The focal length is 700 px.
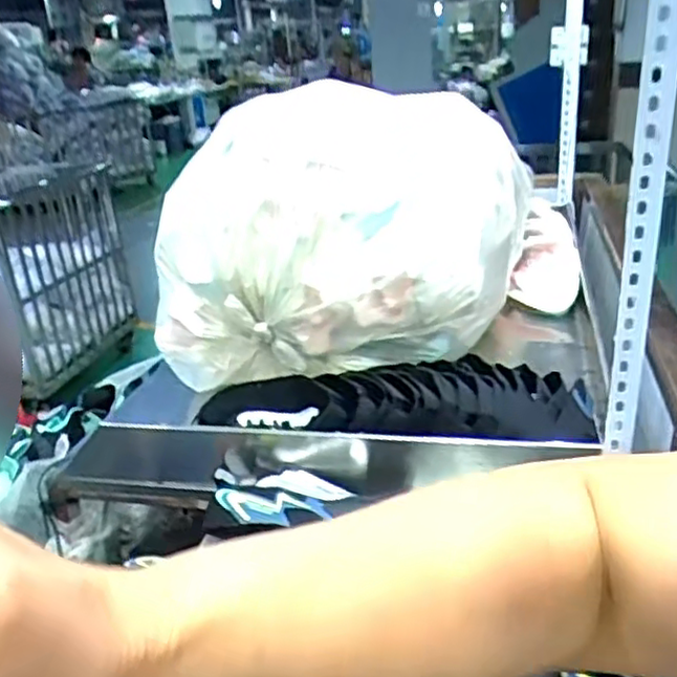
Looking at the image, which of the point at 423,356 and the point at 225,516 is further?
the point at 423,356

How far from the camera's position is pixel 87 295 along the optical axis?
9.227 feet

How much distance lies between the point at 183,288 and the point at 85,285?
1.933 metres

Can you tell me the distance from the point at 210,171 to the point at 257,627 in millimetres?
971

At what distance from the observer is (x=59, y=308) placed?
8.782 ft

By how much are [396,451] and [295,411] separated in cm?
17.3

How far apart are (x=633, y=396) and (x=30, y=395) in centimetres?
230.5

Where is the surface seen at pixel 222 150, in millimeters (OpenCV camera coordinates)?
(-182, -296, 1103)

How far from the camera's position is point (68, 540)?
3.443 feet

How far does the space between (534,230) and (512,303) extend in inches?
6.41

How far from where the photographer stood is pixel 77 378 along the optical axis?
2.728m

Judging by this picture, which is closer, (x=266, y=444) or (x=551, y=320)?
(x=266, y=444)

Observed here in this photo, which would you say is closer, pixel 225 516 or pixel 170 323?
pixel 225 516

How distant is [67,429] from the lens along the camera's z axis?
1.297 meters

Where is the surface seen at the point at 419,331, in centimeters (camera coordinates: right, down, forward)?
(11.9, -1.0, 102.8)

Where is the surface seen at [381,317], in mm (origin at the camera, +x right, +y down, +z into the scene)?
(62, -31, 1003)

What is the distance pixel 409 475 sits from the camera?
2.900 feet

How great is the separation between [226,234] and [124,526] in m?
0.721

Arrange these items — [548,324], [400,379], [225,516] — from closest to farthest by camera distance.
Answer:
[225,516] → [400,379] → [548,324]

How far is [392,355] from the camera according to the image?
1.060 m

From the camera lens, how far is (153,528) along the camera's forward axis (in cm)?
135.6

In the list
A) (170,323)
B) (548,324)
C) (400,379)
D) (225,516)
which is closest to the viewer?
(225,516)

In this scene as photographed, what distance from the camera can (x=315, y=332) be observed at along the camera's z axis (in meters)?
1.010
